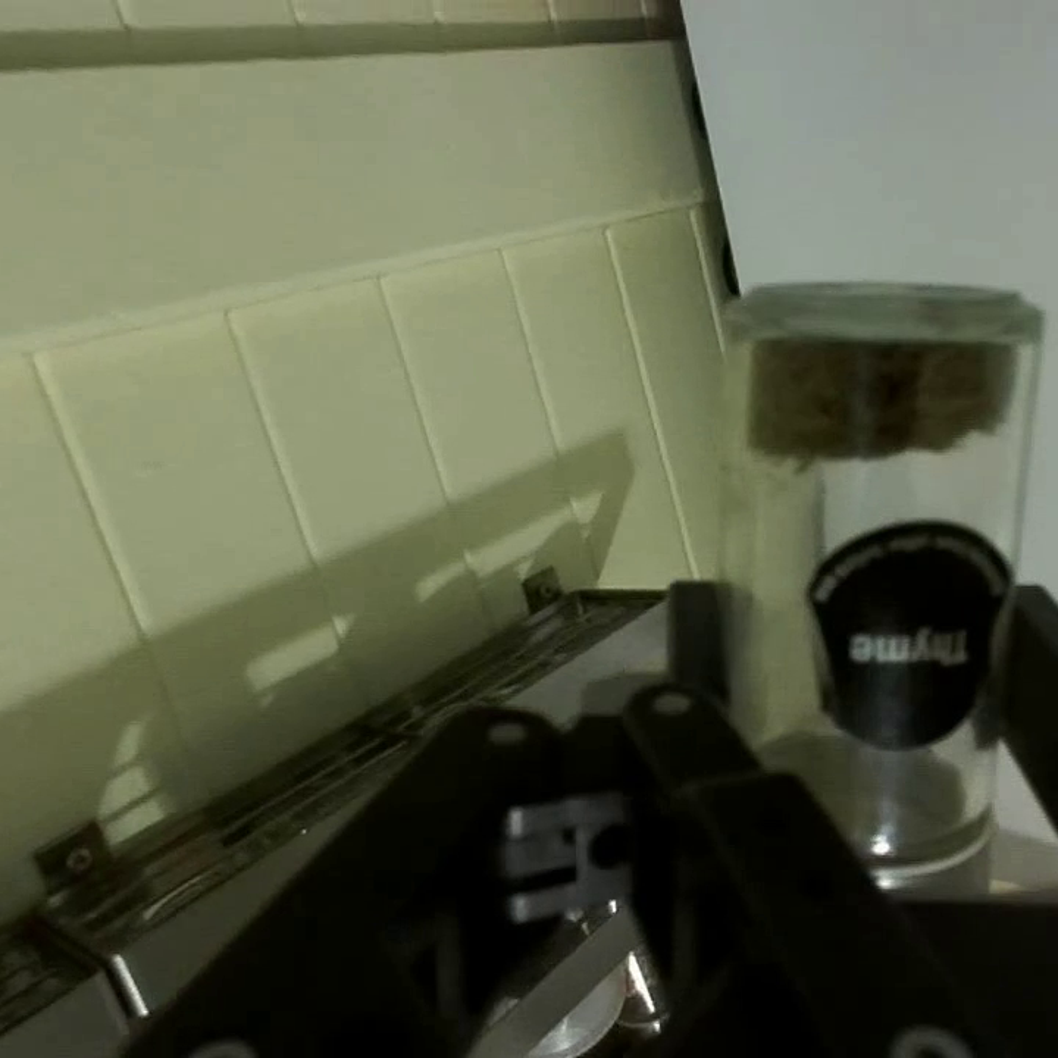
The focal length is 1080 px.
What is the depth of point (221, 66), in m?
0.450
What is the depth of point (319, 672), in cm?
49.8
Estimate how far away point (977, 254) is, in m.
0.575
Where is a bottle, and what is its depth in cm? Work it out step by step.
Position in the image: (904, 588)
Edges: (724, 582), (1011, 585)
Apparent span = √((1011 − 724)² + (585 − 582)²) = 287 px
True span ≈ 3.8 cm
Depth = focal length × true span ÷ apparent span = 1080 × 3.8 ÷ 287 = 14.3 cm
